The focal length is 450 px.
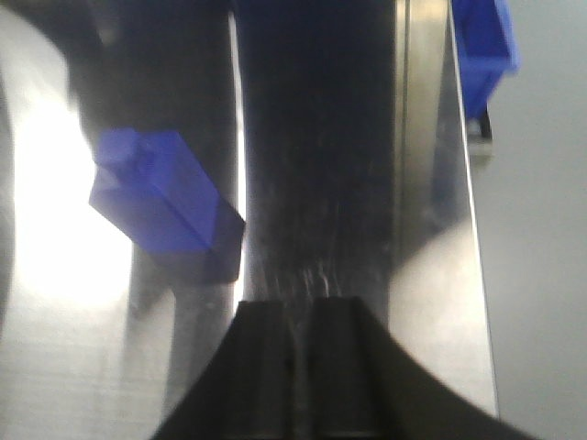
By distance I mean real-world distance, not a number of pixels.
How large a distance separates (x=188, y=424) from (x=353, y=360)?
32mm

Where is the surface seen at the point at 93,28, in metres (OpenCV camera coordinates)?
(-0.186, -0.164, 0.428)

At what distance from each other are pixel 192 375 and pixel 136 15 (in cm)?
33.9

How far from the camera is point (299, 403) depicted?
0.09m

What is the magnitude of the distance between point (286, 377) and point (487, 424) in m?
0.03

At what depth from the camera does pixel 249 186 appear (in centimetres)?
30.8

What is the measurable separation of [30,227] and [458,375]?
0.29m

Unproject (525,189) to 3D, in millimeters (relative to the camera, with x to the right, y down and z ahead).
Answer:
(496, -33, 980)

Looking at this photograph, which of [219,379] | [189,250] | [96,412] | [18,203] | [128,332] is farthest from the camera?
[18,203]

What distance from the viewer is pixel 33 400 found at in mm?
253

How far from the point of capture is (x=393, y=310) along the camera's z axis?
0.26 metres

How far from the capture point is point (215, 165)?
1.063ft

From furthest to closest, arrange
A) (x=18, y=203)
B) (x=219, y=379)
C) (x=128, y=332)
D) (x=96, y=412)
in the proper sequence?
(x=18, y=203)
(x=128, y=332)
(x=96, y=412)
(x=219, y=379)

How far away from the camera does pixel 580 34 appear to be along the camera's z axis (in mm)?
1256

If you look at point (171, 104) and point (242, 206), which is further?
point (171, 104)

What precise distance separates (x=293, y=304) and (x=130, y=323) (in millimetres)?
97

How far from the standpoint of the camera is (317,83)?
350 millimetres

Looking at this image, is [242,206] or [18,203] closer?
[242,206]

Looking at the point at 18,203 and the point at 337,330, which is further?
the point at 18,203

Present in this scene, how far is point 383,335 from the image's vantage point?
3.57 inches

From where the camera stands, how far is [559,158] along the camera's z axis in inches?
39.88

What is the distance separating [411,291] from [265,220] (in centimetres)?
9.9

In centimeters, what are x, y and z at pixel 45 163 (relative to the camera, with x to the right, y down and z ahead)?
(-19.1, -3.2, 35.4)
